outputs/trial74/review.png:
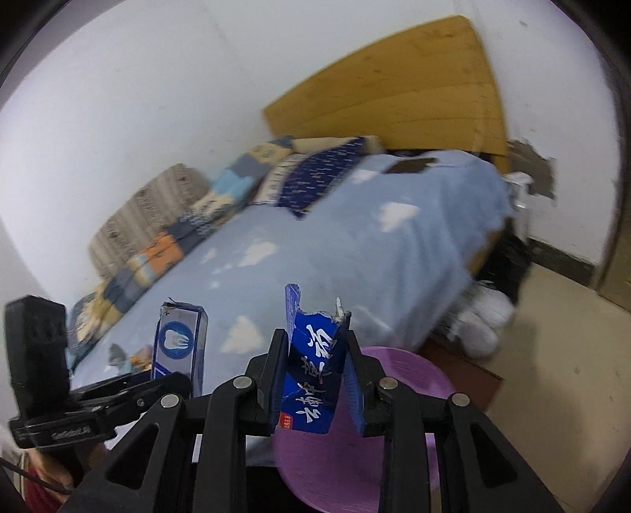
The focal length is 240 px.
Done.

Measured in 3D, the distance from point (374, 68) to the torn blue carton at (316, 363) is 83 cm.
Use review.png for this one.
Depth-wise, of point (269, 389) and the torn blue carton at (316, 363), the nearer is point (269, 389).
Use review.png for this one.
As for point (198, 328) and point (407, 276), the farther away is point (407, 276).
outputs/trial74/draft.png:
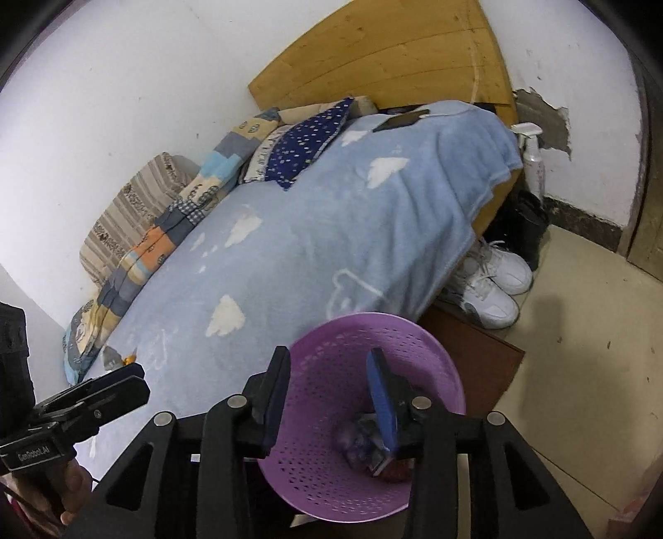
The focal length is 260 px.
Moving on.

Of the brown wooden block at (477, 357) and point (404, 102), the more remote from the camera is point (404, 102).
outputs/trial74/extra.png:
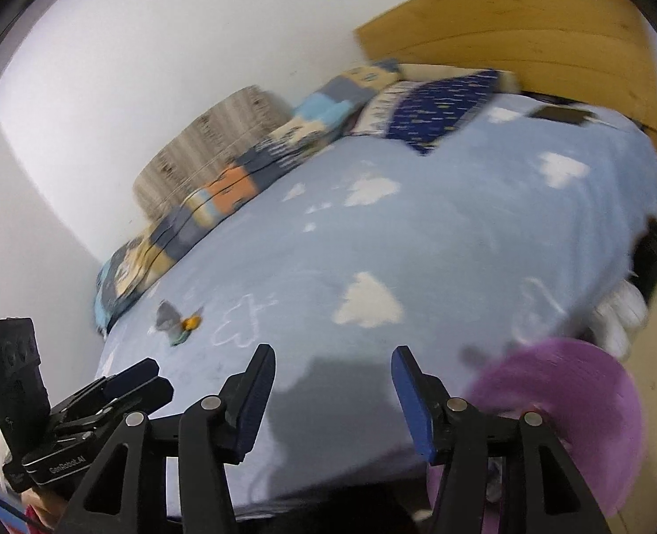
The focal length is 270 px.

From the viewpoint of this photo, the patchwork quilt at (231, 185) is 94 cm away.
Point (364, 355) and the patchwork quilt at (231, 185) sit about 86 cm from each other.
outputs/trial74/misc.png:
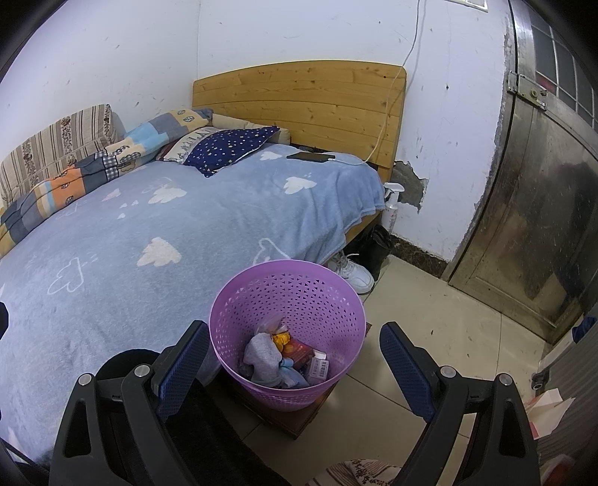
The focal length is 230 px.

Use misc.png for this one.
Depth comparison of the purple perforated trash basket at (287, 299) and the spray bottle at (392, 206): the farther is the spray bottle.
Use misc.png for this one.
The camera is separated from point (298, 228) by 48 cm.
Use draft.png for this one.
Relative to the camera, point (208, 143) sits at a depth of 116 cm.
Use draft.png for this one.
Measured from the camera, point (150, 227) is 103 cm away.
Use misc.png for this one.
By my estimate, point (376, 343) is 64 cm from the camera.
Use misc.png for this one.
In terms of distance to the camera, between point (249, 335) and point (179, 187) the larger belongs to point (179, 187).
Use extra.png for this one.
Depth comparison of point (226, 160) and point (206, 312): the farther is point (226, 160).
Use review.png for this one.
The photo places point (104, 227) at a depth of 96 cm.
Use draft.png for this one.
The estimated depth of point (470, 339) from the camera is 44 cm.
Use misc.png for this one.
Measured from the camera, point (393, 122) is 62 cm away.
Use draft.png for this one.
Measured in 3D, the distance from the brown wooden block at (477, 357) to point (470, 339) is 4 cm.
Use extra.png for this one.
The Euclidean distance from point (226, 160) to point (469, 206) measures 104 cm.
